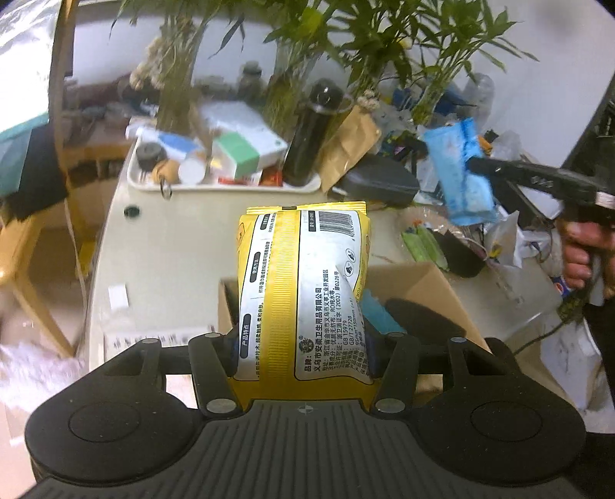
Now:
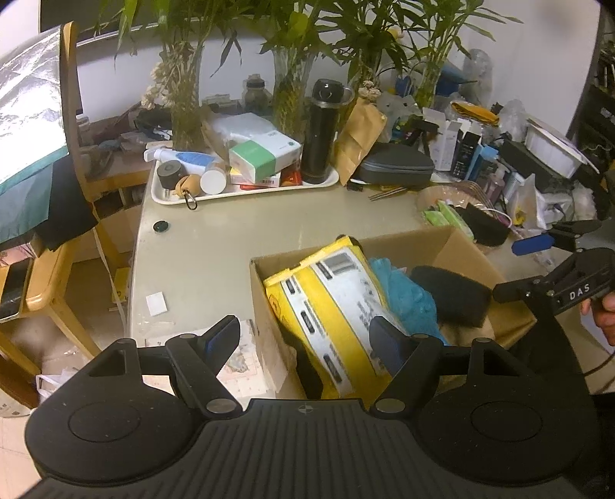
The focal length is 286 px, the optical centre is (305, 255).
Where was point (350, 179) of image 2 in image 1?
[332, 187]
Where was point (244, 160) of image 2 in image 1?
[227, 153]
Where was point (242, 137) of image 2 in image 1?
[228, 128]
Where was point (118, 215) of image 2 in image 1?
[92, 187]
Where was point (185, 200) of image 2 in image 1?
[160, 187]
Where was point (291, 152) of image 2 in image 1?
[276, 152]
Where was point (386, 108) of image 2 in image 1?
[381, 119]
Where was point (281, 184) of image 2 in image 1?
[260, 183]
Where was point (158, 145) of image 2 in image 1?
[142, 121]
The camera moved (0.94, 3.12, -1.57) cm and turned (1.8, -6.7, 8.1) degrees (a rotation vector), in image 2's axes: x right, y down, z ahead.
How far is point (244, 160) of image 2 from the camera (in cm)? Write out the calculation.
Same point in image 1: (227, 153)
Lens distortion: too large to triangulate
Depth by eye ≈ 53.6 cm
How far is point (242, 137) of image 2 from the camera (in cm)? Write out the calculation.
Same point in image 1: (228, 128)
Lens distortion: too large to triangulate
Depth by eye ≈ 60.9 cm
